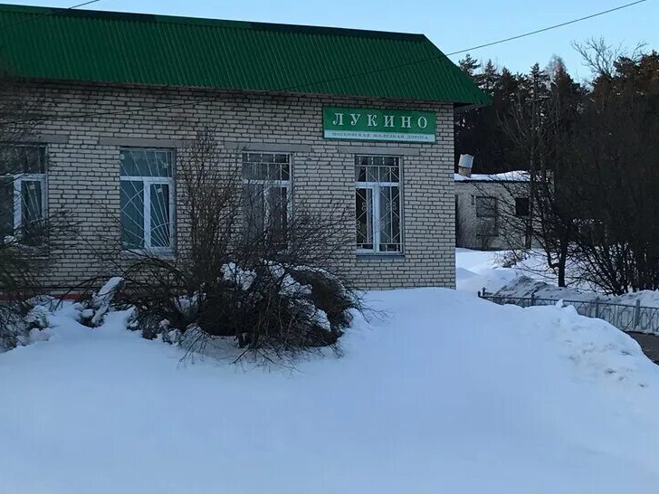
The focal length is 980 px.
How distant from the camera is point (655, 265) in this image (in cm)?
1979

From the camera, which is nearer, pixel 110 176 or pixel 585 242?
pixel 110 176

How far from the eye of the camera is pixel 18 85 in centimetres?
1319

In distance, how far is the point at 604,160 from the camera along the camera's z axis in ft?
67.2

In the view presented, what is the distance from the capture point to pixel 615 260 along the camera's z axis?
2035cm

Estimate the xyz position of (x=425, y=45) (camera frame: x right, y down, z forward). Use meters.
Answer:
(1.73, -3.64, 17.61)

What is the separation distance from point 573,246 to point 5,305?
14.6m

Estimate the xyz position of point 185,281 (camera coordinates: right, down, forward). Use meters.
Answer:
(-1.79, 0.43, 12.09)

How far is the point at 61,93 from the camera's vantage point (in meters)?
15.0

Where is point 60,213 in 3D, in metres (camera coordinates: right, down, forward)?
(-3.67, -0.46, 13.34)

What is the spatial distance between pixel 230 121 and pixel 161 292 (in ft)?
15.7

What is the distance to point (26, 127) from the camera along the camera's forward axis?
39.4 ft

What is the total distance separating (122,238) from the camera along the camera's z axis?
1514 cm

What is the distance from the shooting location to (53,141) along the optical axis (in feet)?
49.1

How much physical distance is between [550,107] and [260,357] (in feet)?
99.3

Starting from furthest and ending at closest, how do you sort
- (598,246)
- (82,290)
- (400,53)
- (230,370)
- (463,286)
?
1. (463,286)
2. (598,246)
3. (400,53)
4. (82,290)
5. (230,370)

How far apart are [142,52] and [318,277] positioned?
215 inches

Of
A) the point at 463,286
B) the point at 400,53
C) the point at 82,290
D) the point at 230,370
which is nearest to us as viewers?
the point at 230,370

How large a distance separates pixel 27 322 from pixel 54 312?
2.44 ft

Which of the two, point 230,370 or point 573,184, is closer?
point 230,370

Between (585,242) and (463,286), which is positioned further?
(463,286)

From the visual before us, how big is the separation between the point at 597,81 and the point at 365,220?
36.6 m

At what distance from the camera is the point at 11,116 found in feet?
37.7
